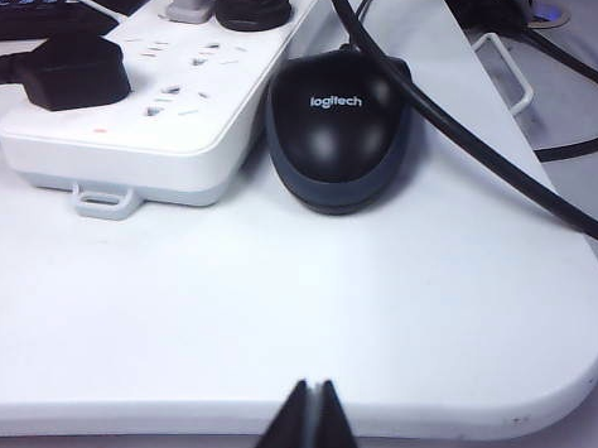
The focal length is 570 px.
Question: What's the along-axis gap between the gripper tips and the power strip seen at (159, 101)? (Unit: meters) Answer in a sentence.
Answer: The power strip seen at (159, 101) is 0.149 metres ahead.

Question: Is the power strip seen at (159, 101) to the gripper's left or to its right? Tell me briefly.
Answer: Should be left.

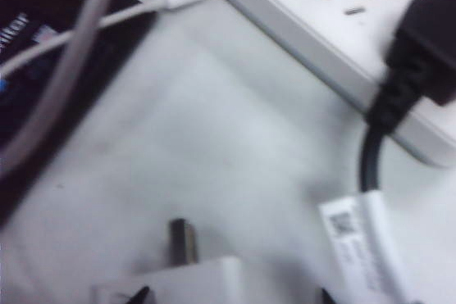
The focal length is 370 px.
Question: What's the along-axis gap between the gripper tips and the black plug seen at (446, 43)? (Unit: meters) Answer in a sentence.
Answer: The black plug seen at (446, 43) is 0.048 metres ahead.

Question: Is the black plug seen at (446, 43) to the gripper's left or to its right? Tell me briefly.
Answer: Should be right.

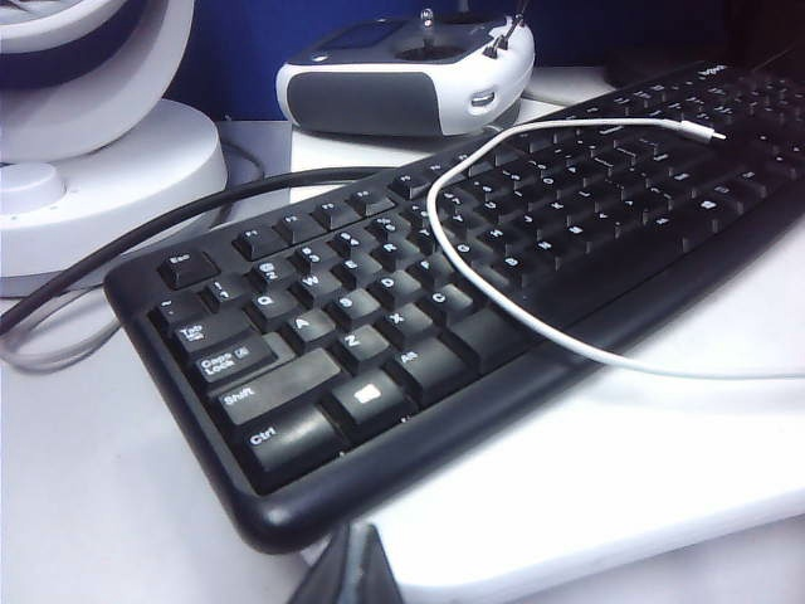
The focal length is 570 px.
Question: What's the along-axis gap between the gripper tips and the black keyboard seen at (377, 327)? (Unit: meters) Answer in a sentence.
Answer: The black keyboard seen at (377, 327) is 0.105 metres ahead.

